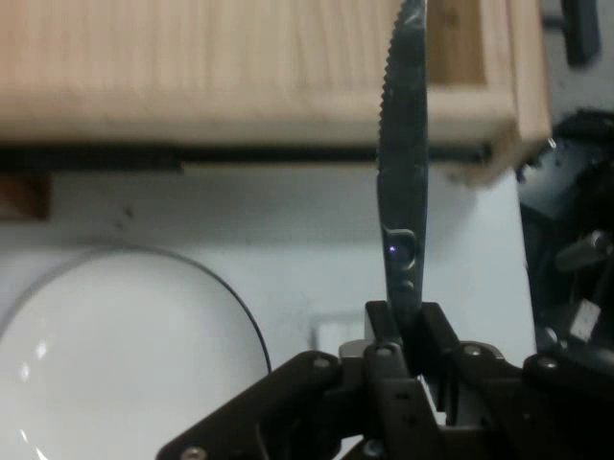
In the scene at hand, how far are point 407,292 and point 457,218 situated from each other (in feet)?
0.768

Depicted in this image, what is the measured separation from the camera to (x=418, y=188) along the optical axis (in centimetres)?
16.7

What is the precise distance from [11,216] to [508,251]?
0.327 meters

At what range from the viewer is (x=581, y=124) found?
2.635 feet

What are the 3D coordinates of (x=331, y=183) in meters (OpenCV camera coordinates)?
(0.016, -0.032, 0.399)

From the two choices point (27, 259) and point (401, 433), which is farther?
point (27, 259)

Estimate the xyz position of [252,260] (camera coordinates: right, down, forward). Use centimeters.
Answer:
(-3.7, 2.1, 38.9)

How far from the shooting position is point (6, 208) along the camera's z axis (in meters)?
0.363

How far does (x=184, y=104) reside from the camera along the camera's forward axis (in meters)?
0.291

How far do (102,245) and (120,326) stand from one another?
0.056 m

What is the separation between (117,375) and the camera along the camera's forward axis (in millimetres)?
371

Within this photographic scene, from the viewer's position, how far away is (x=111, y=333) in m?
0.376

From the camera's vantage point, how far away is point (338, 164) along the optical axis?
341 mm

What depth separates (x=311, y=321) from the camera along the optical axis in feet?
1.247

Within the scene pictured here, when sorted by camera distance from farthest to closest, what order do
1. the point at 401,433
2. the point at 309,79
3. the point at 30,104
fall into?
the point at 309,79
the point at 30,104
the point at 401,433

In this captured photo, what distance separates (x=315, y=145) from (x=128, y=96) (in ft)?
0.332

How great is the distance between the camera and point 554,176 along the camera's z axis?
31.76 inches

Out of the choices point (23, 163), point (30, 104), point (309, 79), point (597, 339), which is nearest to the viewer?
point (30, 104)

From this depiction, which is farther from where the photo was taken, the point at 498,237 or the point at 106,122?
the point at 498,237

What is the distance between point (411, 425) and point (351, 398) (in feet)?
0.105

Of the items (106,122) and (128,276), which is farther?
(128,276)

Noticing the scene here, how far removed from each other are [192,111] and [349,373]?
0.633 feet

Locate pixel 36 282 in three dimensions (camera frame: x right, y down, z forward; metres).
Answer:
(-0.178, 0.035, 0.386)
